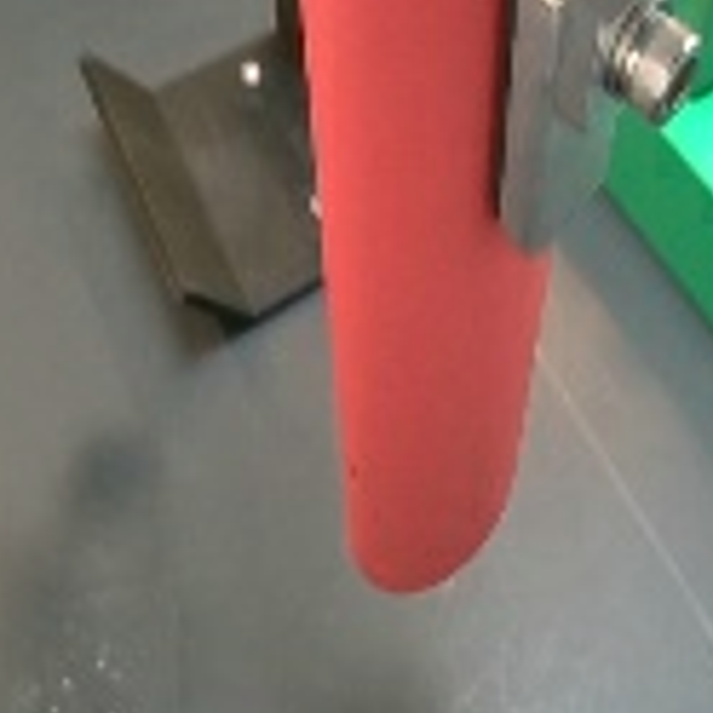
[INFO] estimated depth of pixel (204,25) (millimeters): 474
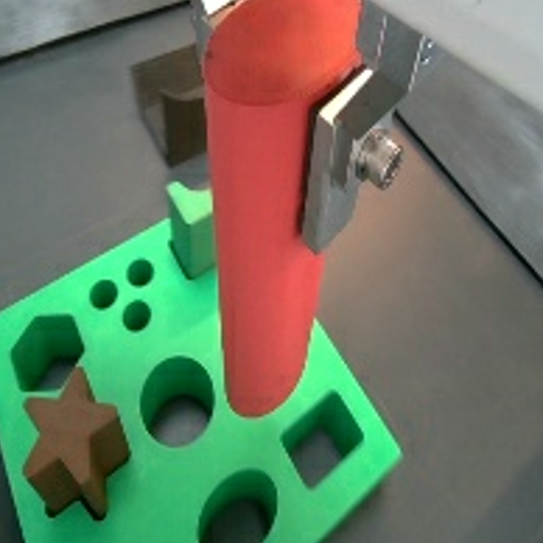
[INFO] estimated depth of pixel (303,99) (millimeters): 123
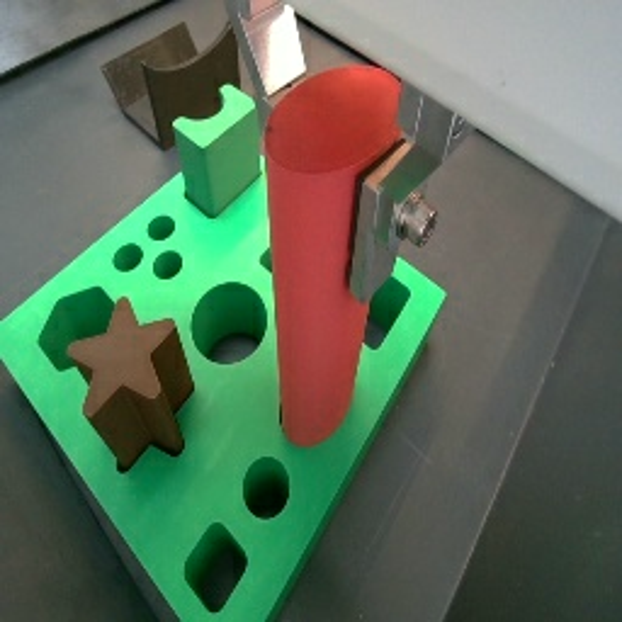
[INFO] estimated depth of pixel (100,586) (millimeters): 217
